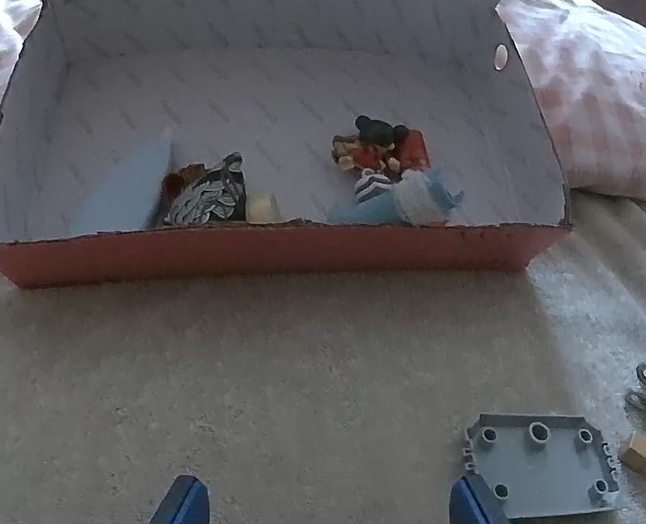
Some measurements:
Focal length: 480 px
### At what distance from the camera does point (341, 169) appear? Use inches.
10.2

### Of point (289, 47) and point (356, 447), is the latter farther from the camera? Answer yes or no.
no

### Identify the one closer to the camera: point (0, 115) or point (334, 181).
point (0, 115)

### Estimate the distance from the camera to point (618, 316). Use inches.
9.3

